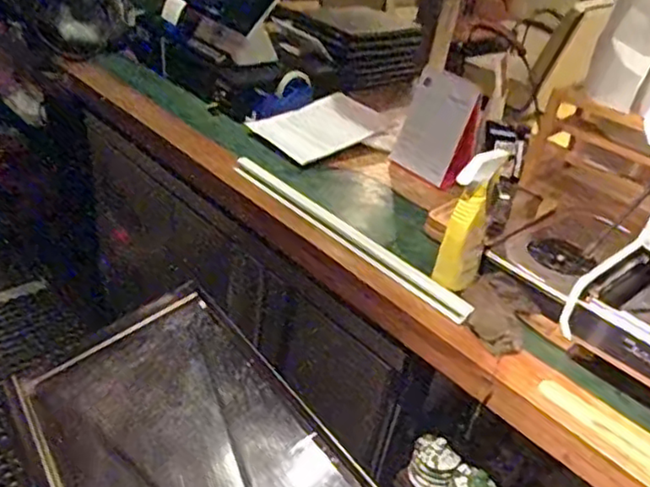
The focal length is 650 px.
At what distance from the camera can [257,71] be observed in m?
1.791

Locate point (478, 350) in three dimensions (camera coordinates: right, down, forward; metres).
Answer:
(0.229, 0.161, 0.973)

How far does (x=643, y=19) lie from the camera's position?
1.232 m

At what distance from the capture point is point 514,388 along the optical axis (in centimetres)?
91.8

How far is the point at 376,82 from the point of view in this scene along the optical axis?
2057 millimetres

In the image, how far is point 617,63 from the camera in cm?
127.6

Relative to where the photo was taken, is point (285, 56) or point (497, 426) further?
point (285, 56)

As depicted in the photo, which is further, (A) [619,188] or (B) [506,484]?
(A) [619,188]

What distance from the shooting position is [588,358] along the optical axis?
0.993m

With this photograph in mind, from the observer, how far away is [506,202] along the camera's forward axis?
113.1 cm

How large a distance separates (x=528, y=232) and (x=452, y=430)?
387 millimetres

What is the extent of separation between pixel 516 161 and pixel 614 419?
1.451ft

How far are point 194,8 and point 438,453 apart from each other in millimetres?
1235

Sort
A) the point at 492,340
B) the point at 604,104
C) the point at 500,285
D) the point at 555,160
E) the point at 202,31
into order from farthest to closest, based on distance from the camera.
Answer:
the point at 202,31, the point at 555,160, the point at 604,104, the point at 500,285, the point at 492,340

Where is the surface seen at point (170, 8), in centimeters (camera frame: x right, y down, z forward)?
(-38.0, -57.8, 161.5)

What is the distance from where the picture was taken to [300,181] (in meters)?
1.427

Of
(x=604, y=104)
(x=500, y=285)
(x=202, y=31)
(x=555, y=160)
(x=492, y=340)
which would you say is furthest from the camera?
(x=202, y=31)

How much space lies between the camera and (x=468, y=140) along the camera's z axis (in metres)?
1.402

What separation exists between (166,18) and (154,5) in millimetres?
46

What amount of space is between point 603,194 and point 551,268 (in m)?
0.403

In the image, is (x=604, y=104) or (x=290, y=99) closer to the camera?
(x=604, y=104)

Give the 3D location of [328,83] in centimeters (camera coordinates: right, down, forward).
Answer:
(1.0, -46.3, 191.6)

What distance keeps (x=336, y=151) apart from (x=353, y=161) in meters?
0.048
